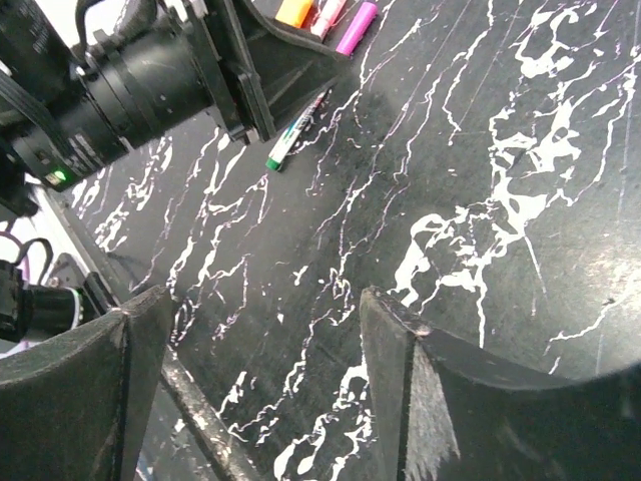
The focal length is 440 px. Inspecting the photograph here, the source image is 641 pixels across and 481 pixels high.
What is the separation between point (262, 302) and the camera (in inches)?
13.03

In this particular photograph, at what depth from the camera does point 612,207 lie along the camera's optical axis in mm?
219

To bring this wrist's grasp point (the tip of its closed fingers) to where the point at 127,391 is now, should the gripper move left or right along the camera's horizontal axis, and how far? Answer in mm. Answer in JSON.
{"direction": "left", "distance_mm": 27}

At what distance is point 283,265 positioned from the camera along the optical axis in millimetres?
327

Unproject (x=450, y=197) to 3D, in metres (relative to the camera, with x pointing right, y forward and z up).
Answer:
(0.077, 0.266, 0.025)

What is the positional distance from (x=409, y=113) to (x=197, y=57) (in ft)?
0.470

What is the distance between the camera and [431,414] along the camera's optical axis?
77mm

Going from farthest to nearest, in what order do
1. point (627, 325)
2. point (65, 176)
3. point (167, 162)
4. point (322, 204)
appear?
point (167, 162), point (322, 204), point (65, 176), point (627, 325)

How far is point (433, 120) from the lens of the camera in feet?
0.928

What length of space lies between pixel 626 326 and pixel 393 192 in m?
0.141

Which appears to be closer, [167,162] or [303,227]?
[303,227]

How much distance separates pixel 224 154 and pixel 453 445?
36.0 centimetres

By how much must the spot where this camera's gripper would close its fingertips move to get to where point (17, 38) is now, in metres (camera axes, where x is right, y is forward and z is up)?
(-0.103, 0.018, 0.101)

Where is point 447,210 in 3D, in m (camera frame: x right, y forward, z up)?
(0.075, 0.265, 0.017)

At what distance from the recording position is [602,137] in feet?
0.749

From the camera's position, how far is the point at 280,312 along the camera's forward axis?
1.047ft

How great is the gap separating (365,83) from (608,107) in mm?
152

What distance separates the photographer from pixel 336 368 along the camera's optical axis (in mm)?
284

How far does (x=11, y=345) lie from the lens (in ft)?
1.322

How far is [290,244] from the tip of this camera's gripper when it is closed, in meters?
0.180

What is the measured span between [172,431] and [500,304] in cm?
28.1

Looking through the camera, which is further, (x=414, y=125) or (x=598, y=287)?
(x=414, y=125)

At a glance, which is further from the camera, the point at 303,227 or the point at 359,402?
the point at 303,227

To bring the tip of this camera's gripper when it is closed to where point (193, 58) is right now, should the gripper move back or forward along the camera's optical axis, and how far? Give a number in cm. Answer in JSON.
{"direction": "forward", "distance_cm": 7.3}

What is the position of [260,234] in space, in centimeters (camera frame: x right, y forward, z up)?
(-4.9, 34.7, 0.4)

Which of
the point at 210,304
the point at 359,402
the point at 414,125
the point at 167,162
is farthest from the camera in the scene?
the point at 167,162
